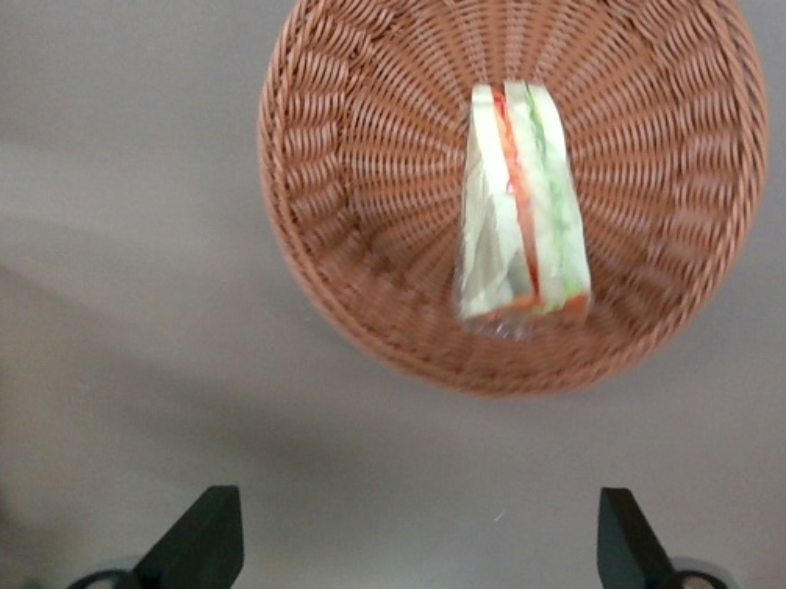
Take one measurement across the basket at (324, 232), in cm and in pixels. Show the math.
Actual size ≈ 29.2 cm
Edge pixels: (260, 157), (766, 157)
Size in the image = 766 - 260 = 506 px
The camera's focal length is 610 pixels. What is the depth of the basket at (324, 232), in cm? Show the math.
Distance from the camera = focal length · actual size / size in the image = 610 · 29.2 / 506 = 35.2 cm
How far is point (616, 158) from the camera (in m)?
0.384
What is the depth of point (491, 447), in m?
0.469
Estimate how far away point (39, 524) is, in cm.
53.0
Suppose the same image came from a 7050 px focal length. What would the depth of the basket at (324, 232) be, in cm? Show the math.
Distance from the camera = focal length · actual size / size in the image = 7050 · 29.2 / 506 = 406.8 cm
